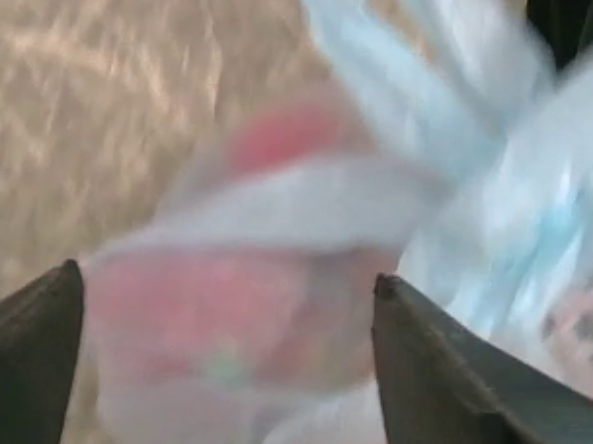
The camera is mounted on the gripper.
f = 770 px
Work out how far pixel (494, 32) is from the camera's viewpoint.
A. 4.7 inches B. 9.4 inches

B

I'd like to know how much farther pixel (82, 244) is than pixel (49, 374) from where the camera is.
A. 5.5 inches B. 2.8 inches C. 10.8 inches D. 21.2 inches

C

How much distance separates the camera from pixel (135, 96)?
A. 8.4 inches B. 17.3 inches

B

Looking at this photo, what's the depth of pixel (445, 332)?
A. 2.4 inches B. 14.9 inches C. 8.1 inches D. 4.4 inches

D

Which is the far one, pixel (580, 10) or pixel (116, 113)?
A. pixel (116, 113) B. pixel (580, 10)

A

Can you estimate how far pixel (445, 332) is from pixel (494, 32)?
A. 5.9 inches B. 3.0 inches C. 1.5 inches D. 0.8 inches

A

